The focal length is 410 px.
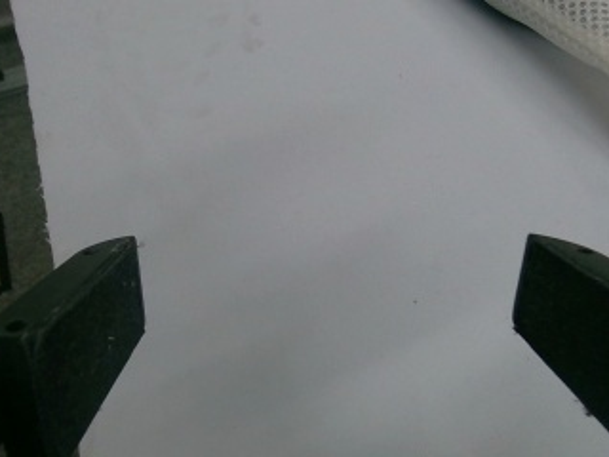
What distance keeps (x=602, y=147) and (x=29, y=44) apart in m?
0.31

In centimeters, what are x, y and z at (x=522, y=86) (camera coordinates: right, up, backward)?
(11.2, 7.3, -21.7)

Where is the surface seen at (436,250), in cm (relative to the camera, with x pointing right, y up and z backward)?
(5.4, -0.9, -17.2)

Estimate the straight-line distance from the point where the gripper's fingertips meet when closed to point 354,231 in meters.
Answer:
0.07

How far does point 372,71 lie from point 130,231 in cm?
14.8

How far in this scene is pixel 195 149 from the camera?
196 mm

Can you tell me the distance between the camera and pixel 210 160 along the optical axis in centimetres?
19.3

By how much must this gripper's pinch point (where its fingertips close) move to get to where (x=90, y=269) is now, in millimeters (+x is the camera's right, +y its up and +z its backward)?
(-44, 0, 38)

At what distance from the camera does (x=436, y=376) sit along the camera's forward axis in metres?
0.15

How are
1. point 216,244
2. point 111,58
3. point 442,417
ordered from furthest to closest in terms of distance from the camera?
1. point 111,58
2. point 216,244
3. point 442,417

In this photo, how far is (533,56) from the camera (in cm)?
22.8

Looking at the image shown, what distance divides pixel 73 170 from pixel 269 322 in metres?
0.12

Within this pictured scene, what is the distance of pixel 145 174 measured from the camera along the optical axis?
0.19m

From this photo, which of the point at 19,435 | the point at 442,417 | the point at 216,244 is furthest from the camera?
the point at 216,244

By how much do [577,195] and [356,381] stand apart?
0.13 m

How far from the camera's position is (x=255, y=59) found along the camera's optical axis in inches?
8.89

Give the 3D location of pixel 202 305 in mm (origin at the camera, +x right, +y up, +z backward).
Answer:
(-40, -30, -159)

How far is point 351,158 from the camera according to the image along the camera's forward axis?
0.636 ft

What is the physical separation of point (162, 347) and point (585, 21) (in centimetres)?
23.2

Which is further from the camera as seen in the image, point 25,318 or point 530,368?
point 530,368

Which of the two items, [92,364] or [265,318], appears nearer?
[92,364]

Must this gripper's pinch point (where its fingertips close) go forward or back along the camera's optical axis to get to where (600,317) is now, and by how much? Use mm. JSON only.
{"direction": "back", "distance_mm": 39}

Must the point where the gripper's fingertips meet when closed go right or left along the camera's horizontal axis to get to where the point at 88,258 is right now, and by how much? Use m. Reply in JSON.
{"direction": "left", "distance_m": 0.047}

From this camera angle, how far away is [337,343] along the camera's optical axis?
153 mm

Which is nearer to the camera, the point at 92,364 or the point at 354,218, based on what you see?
the point at 92,364

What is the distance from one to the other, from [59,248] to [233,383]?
9.4 cm

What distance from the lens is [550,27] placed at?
8.00 inches
